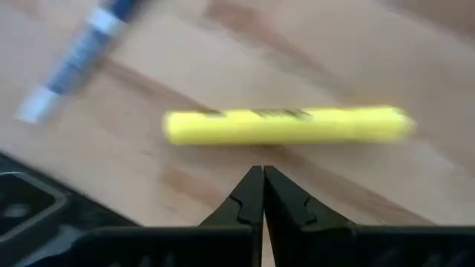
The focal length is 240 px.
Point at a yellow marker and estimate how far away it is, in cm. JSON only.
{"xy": [380, 124], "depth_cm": 11.5}
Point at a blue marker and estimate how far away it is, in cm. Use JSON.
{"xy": [109, 17], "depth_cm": 13.8}
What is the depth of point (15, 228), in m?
0.126
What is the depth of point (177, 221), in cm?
16.0
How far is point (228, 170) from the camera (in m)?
0.147
